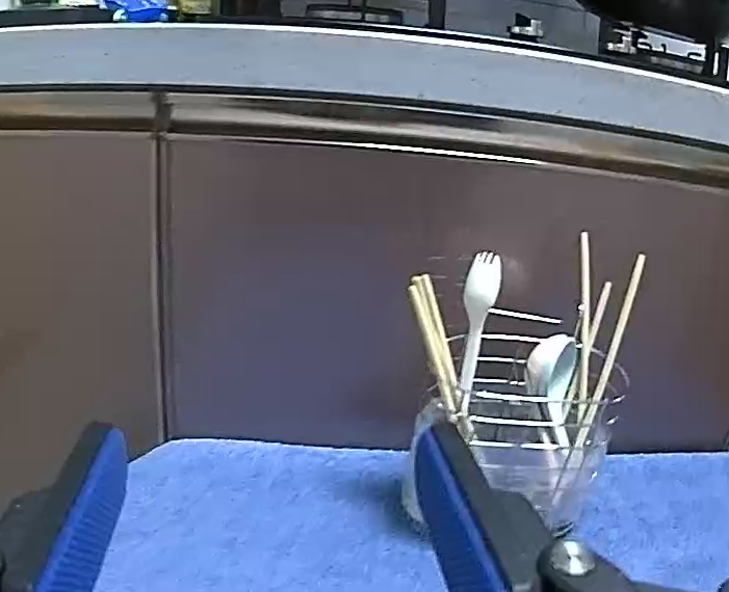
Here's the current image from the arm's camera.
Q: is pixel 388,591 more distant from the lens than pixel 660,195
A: no
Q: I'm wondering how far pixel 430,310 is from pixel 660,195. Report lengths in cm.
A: roughly 21.8cm
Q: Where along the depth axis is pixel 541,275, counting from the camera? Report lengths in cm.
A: About 49.2cm from the camera.
